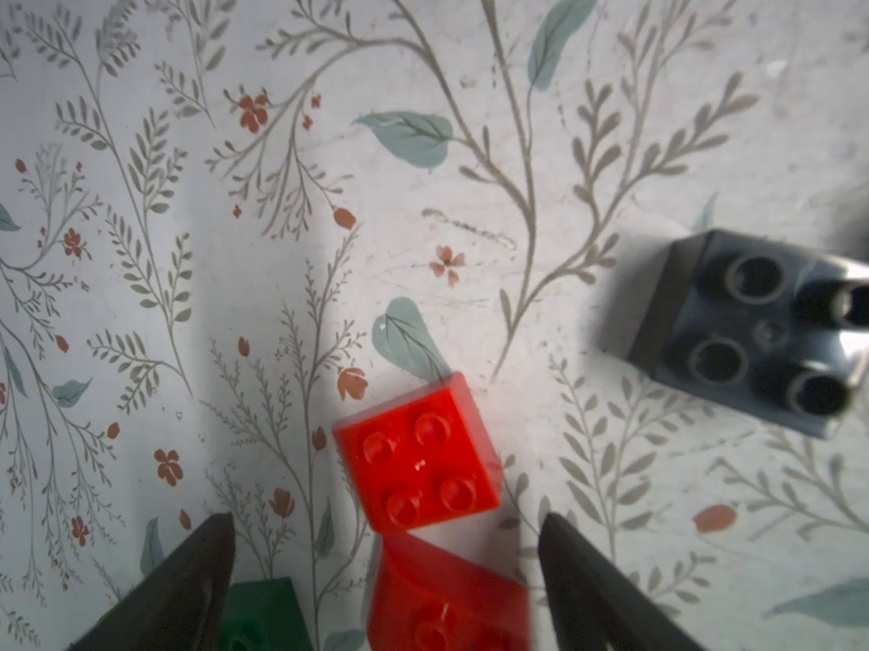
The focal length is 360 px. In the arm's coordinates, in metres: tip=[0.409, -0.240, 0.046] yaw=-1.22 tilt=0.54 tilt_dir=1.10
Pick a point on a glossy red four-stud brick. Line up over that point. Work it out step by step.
Glossy red four-stud brick: at (416, 460)
Spot straight below the gripper: (392, 513)
Error right in the picture ≈ 0.006 m
Error up in the picture ≈ 0.015 m
Picture right, in the arm's axes = (cos(yaw), sin(yaw)) = (cos(-1.22), sin(-1.22)) = (0.344, -0.939)
Picture up, in the arm's axes = (-sin(yaw), cos(yaw)) = (0.939, 0.344)
Move = error right × picture right + error up × picture up = 0.006 × (0.344, -0.939) + 0.015 × (0.939, 0.344) = (0.016, 0.000) m
Target = tip + move = (0.409, -0.240) + (0.016, 0.000) = (0.425, -0.240) m
Length of the move = √(0.016² + 0.000²) = 0.016 m
Lined up before moving (within 0.02 m)? 0.016 < 0.02, so yes
